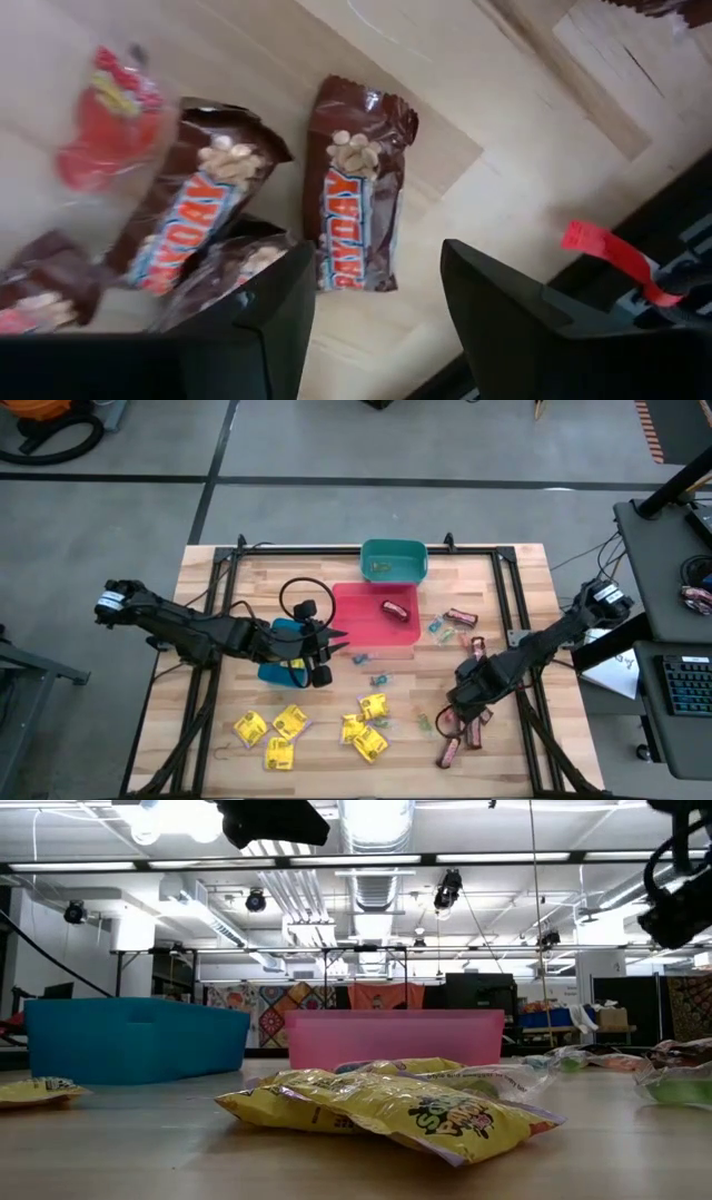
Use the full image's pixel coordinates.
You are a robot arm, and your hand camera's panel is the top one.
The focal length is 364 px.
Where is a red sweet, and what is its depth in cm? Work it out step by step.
Pixel: (111, 116)
Opposite edges: (75, 112), (157, 143)
Span in the image = sqrt((157 - 75)^2 + (143 - 112)^2) = 88 px
Real span: about 3.0 cm
Distance from the camera = focal length * real span / span in the image = 364 * 3.0 / 88 = 12.4 cm
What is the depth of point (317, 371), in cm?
20.7
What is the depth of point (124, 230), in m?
0.12
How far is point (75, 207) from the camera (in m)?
0.14
